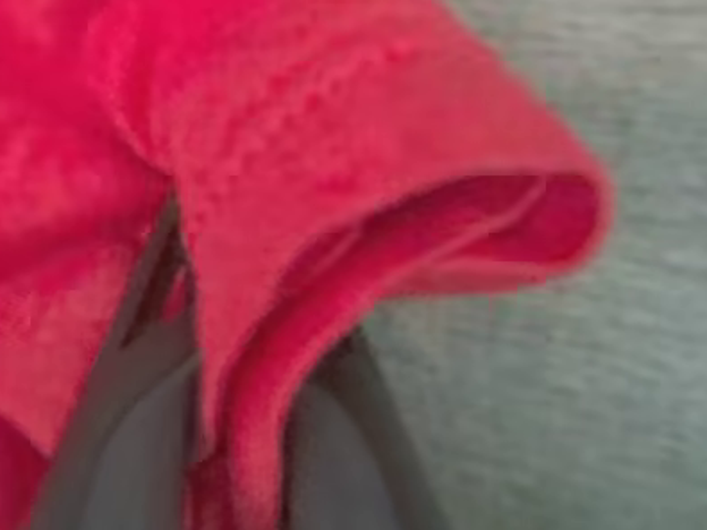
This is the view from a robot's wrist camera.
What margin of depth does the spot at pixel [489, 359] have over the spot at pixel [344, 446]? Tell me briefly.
2.7 cm behind.
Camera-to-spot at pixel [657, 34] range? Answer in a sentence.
Its depth is about 9.0 cm.
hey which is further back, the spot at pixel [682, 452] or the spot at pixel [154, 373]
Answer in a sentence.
The spot at pixel [682, 452] is deeper.
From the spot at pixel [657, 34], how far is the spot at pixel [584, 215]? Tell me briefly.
Straight line: 2.0 cm.
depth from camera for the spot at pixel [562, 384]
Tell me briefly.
About 10.1 cm.
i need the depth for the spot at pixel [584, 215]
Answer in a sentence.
Its depth is about 8.7 cm.
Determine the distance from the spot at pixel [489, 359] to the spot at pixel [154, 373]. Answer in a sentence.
I'd say 4.0 cm.
